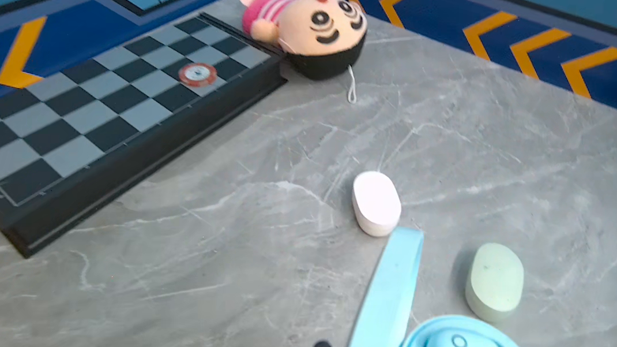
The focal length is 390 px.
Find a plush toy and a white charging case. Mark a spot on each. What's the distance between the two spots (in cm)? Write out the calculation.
Plush toy: at (315, 26), depth ~ 46.5 cm
White charging case: at (377, 206), depth ~ 35.1 cm
Difference in the image plane ~ 19.6 cm
Depth difference = 46.5 - 35.1 = 11.4 cm
Distance = sqrt(difference in the image plane**2 + depth difference**2) = sqrt(19.6**2 + 11.4**2) = 22.7 cm
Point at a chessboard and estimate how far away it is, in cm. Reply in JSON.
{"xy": [46, 151], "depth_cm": 34.3}
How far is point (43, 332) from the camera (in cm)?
27.6
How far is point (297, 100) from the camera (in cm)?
48.9
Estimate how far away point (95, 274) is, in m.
0.309
